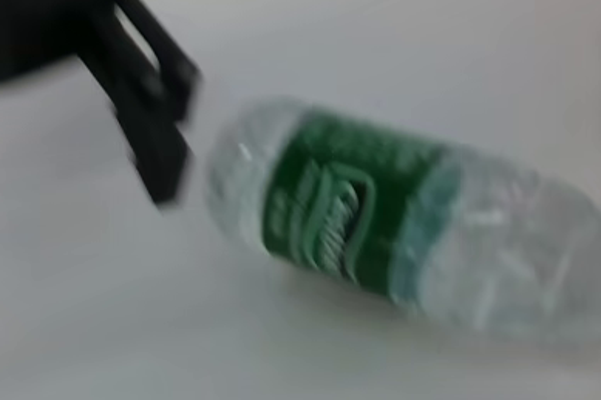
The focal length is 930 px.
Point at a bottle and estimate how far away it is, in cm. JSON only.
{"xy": [482, 246], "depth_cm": 30.5}
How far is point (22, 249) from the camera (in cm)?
41.5
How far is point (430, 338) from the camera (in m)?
0.347
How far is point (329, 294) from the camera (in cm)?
36.9
